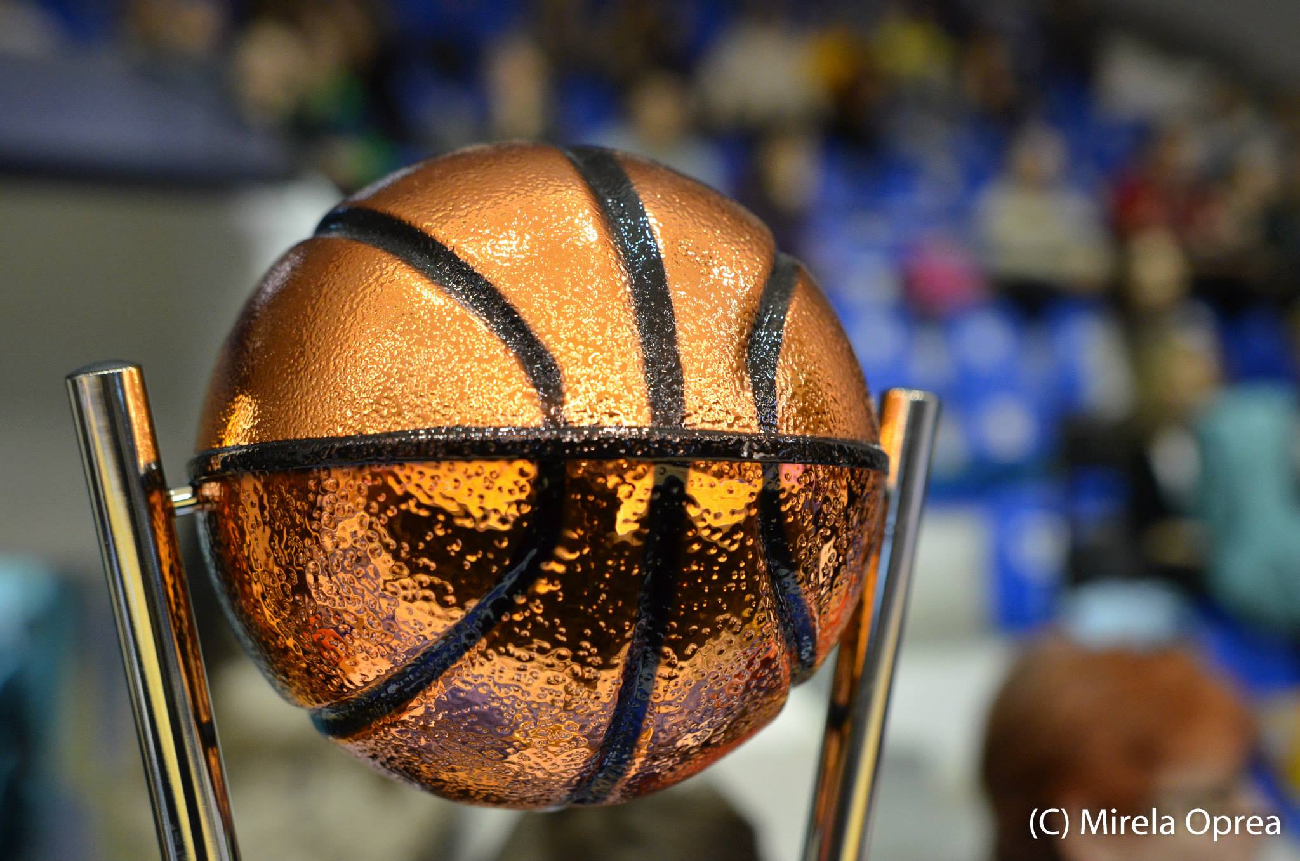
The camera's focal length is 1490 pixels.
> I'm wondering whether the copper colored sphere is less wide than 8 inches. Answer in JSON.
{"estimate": true}
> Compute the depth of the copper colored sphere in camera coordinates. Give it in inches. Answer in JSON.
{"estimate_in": 11.3}
